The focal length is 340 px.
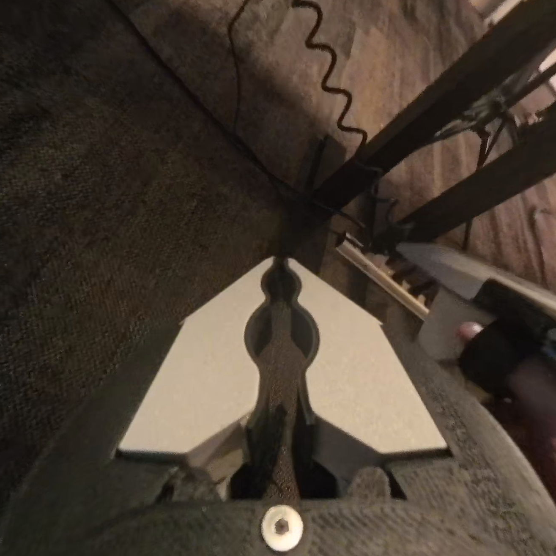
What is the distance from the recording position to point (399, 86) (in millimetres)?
1560

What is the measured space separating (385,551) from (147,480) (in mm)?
40

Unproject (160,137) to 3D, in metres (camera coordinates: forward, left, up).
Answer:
(0.712, 0.238, 0.278)

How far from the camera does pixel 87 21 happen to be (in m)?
0.731

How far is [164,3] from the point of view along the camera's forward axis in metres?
0.886

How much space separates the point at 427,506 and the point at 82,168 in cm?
68.4

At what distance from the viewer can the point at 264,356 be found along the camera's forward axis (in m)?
0.635

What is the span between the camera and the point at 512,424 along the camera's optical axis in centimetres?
16.4

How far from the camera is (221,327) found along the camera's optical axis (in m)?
0.095

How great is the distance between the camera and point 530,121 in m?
2.725

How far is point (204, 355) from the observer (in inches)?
3.34

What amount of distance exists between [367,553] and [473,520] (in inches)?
0.79

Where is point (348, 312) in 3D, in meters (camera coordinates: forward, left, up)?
(0.100, -0.021, -0.011)

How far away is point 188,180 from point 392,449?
0.711 metres

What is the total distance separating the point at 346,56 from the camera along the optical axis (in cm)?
136.4

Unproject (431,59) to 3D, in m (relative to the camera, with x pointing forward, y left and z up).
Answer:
(2.001, -0.875, 1.229)
